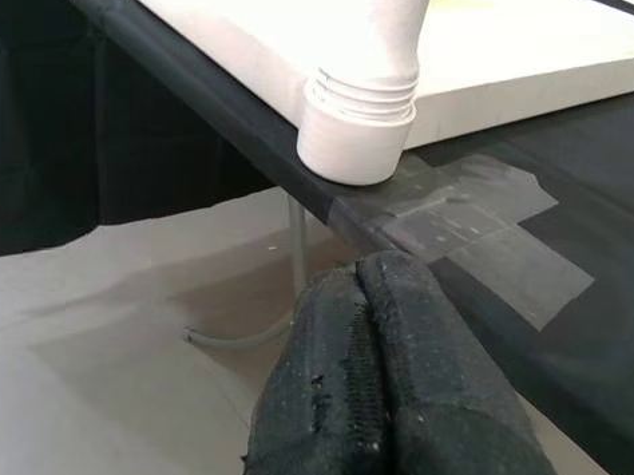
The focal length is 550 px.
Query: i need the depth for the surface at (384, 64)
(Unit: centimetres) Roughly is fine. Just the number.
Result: 26
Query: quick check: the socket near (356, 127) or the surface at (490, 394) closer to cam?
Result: surface at (490, 394)
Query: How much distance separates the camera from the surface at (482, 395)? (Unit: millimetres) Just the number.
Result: 62
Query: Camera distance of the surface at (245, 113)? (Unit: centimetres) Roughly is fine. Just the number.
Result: 34
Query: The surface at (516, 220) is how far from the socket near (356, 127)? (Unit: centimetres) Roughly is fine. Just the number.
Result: 10
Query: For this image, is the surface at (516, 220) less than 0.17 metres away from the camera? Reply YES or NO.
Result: NO
